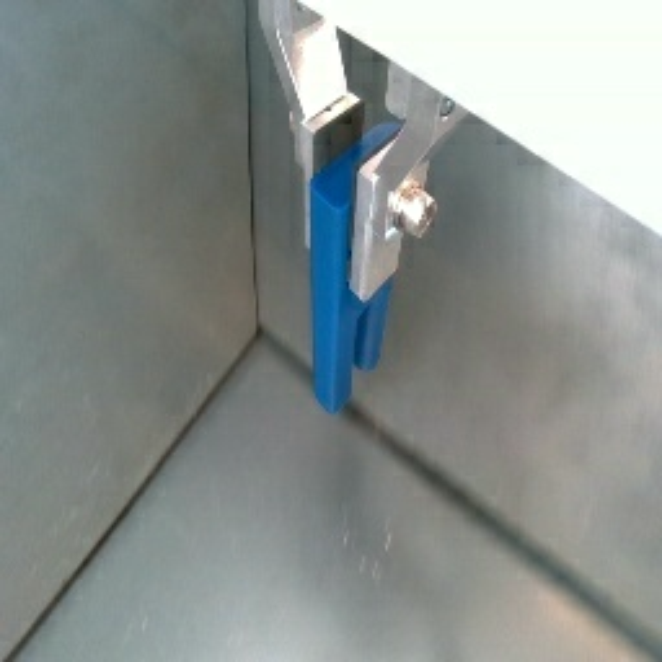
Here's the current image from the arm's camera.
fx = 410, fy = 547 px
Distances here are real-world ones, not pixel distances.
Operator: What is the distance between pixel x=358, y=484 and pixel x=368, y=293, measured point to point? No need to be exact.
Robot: 13 cm
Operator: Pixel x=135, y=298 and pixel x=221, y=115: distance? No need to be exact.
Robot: 11 cm
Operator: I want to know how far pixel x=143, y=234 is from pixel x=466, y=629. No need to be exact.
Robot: 25 cm
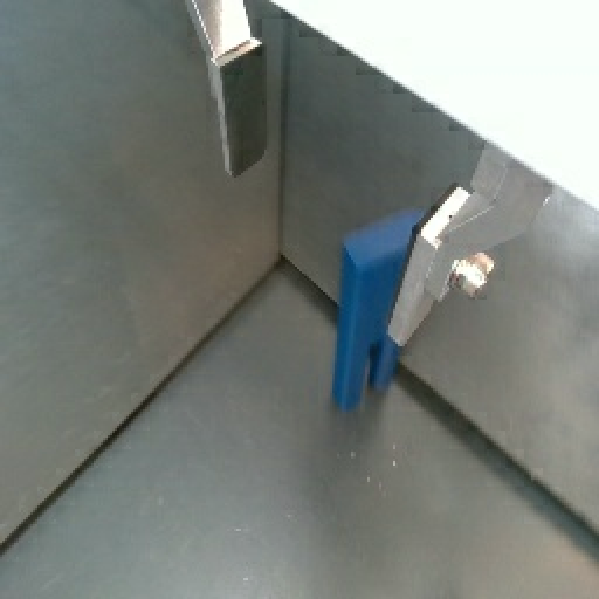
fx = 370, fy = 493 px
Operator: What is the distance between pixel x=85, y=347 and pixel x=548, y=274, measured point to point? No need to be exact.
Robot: 26 cm
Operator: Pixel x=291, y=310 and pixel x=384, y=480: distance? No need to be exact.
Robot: 11 cm
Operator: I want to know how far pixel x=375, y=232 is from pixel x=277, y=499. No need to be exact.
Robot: 12 cm
